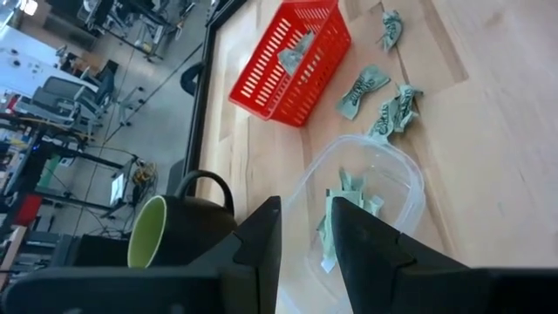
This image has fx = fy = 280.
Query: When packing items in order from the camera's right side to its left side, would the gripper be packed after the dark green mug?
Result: no
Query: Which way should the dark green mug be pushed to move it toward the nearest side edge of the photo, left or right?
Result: left
